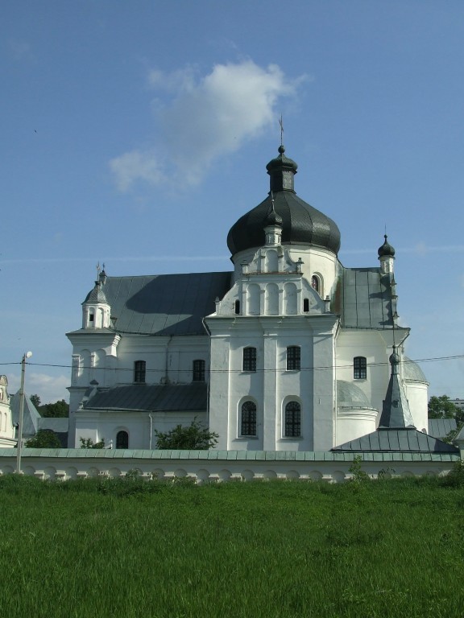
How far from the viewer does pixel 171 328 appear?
4231 centimetres

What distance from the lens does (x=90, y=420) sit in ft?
128

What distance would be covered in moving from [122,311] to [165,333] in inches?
130

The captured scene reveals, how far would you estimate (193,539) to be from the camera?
12.6m

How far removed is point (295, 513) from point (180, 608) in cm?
795

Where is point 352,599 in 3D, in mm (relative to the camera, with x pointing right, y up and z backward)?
(1309, -3165, -8391)

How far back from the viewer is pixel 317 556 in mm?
11297

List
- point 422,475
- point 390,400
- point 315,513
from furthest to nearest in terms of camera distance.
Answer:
point 390,400 > point 422,475 > point 315,513

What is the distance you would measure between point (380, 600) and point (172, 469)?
14724 millimetres

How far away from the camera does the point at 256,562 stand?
10.8 m

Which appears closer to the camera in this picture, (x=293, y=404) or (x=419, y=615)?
(x=419, y=615)

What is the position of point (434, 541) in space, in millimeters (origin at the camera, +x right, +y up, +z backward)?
(3300, -3786, -12578)

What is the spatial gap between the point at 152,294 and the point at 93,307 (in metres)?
3.83

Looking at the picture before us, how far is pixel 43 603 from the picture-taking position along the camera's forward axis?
8.45 meters

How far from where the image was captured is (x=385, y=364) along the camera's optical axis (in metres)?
39.1

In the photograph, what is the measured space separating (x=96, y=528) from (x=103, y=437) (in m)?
26.0

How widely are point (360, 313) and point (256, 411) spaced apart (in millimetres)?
8542

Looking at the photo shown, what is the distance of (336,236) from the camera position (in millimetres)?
41656

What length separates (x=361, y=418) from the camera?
36125mm

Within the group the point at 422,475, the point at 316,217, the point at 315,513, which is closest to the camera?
the point at 315,513

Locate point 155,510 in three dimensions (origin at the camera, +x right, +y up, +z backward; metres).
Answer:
(-1.60, -4.19, -16.05)

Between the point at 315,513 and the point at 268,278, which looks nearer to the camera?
the point at 315,513
